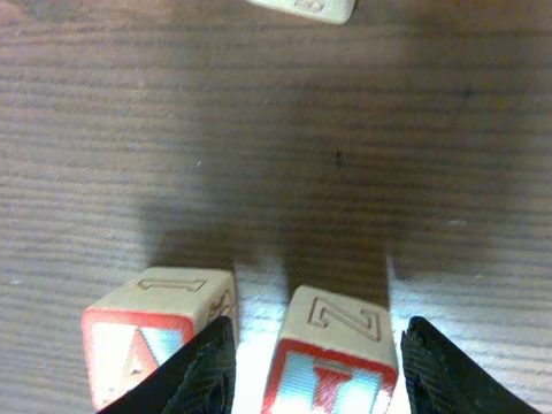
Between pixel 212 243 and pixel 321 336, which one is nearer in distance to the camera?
pixel 321 336

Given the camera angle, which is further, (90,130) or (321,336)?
(90,130)

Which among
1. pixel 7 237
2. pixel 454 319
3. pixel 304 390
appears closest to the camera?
pixel 304 390

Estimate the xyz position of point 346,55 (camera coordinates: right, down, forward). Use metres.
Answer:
(0.019, -0.041, 0.099)

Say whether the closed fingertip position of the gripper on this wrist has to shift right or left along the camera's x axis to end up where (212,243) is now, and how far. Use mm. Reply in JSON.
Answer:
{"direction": "left", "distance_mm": 29}

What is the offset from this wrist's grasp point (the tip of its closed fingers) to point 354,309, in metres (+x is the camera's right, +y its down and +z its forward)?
(0.013, -0.005, 0.010)

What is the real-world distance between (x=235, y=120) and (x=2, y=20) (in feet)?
0.246

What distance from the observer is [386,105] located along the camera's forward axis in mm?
100

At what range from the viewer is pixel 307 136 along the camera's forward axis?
0.347 feet

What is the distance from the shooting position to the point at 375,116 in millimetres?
101

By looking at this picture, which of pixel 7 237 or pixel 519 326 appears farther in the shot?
pixel 7 237

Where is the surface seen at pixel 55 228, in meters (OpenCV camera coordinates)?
(-0.071, 0.007, 0.128)

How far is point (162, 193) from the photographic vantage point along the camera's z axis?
0.388 ft

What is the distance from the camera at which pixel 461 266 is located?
10.3 centimetres

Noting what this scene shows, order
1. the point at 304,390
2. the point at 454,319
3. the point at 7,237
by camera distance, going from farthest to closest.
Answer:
the point at 7,237, the point at 454,319, the point at 304,390

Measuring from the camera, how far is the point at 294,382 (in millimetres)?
87

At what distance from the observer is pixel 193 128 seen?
112 millimetres

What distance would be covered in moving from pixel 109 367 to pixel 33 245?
5.8 centimetres

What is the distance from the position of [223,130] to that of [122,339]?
0.061m

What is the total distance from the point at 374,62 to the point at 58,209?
108 millimetres

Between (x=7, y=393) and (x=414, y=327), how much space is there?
0.149 metres

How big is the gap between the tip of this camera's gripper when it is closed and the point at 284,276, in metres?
0.025

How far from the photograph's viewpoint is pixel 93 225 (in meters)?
0.125

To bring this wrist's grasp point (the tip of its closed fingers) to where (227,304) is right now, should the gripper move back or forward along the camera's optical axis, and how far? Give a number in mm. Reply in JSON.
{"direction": "forward", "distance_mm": 18}

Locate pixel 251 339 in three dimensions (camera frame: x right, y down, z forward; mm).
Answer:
(-8, 43, 122)

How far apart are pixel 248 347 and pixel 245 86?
0.081 metres

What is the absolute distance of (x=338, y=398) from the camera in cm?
8.5
